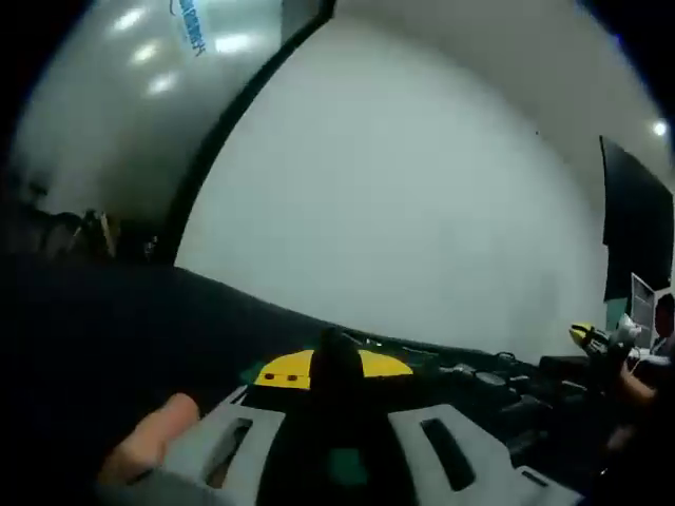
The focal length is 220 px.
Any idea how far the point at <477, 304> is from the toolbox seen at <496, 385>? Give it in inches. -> 23.7 in.
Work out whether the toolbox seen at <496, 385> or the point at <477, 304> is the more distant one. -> The point at <477, 304>.
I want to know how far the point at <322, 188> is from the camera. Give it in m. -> 0.683 m.
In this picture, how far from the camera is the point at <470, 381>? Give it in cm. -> 25.1 cm.
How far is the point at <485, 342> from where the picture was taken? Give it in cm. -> 74.2 cm.
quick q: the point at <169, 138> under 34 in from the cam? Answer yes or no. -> Yes.
